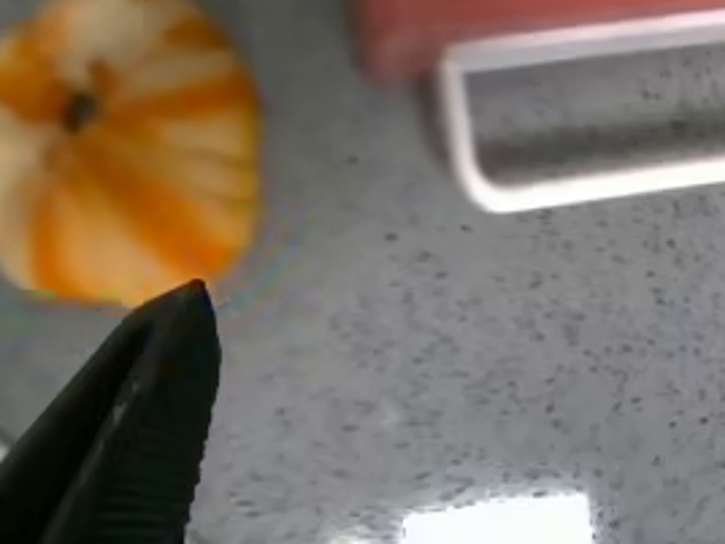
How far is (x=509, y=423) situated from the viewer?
329 mm

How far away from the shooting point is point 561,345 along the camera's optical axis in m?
0.329

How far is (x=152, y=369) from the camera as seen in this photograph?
99 mm

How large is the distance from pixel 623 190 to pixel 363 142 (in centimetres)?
9.7

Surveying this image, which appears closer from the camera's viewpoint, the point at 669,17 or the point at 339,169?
the point at 669,17

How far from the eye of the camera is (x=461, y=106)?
0.284 meters

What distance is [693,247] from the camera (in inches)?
12.97

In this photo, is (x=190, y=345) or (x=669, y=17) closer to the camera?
(x=190, y=345)

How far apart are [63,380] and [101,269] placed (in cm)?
6.2

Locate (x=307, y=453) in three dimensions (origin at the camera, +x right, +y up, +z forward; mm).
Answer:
(-20, -68, 329)

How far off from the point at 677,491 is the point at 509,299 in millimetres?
103

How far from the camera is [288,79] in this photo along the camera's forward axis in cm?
32.7

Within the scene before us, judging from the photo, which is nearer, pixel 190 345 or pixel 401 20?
pixel 190 345

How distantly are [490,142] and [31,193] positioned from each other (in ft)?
0.517

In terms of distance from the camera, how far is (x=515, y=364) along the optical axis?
12.96 inches

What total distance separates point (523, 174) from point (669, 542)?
0.516 ft

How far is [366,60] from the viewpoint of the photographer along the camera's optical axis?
29.9 cm

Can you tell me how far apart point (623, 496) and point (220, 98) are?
209mm

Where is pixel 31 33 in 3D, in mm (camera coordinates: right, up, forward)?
(-109, 79, 314)

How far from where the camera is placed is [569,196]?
0.284 meters

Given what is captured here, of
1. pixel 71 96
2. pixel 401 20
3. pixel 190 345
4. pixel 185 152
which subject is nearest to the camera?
pixel 190 345

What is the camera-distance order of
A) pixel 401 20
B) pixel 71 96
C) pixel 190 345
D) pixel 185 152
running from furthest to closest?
pixel 71 96
pixel 185 152
pixel 401 20
pixel 190 345

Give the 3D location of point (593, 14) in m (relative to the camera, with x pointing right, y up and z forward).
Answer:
(0.068, 0.075, 0.255)
